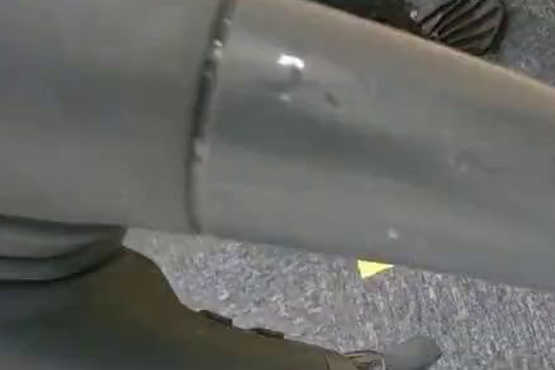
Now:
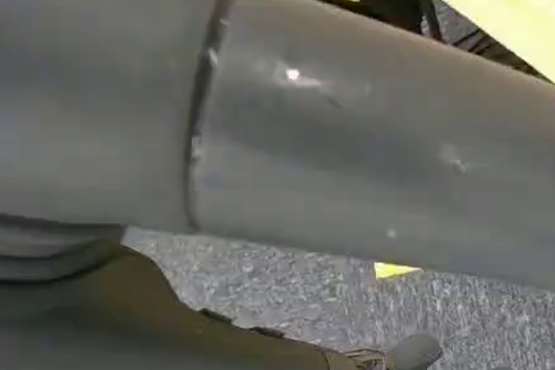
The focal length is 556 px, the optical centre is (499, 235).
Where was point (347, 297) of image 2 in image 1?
[332, 304]
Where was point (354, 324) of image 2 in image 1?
[343, 330]
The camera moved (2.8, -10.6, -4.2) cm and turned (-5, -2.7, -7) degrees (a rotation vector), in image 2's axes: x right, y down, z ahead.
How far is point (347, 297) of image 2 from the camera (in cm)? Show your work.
Match in image 1: (332, 304)
Lens distortion: small
Corrected for the turn = (332, 304) rotated by (5, 2.7, 7) degrees = (357, 236)
Disparity in y = 236 - 297 = -61 px
Pixels from centre = 236 - 235 = 1 px
Depth = (focal length * move down - pixels from centre * move ahead) / disparity = (556 * (-10.6) - 1 * (-4.2)) / (-61) = (-5893.6 - (-4.2)) / (-61) = -5889.4 / (-61) = 96.5 cm
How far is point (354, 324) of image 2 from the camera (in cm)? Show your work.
Match in image 1: (343, 330)
Lens distortion: small
Corrected for the turn = (343, 330) rotated by (5, 2.7, 7) degrees = (365, 262)
Disparity in y = 262 - 324 = -62 px
Pixels from centre = 262 - 235 = 27 px
Depth = (focal length * move down - pixels from centre * move ahead) / disparity = (556 * (-10.6) - 27 * (-4.2)) / (-62) = (-5893.6 - (-113.4)) / (-62) = -5780.2 / (-62) = 93.2 cm
